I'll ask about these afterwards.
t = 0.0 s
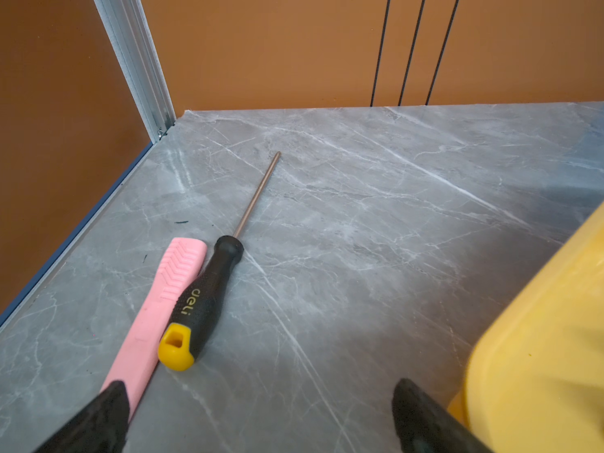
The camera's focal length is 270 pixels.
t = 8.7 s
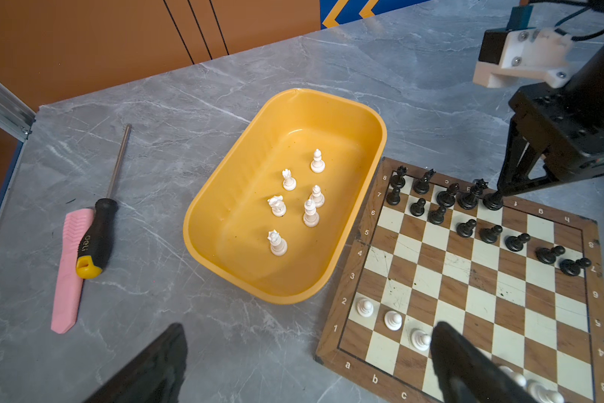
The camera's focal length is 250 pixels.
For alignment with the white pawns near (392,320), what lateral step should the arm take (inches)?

Right 3.1 in

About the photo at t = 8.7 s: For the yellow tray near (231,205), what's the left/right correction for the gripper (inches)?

Left 3.8 in

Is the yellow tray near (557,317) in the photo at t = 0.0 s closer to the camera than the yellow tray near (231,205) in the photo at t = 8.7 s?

Yes

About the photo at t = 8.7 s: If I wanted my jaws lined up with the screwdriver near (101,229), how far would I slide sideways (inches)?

Left 10.1 in

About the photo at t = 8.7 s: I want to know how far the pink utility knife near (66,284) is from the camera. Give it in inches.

11.6 in

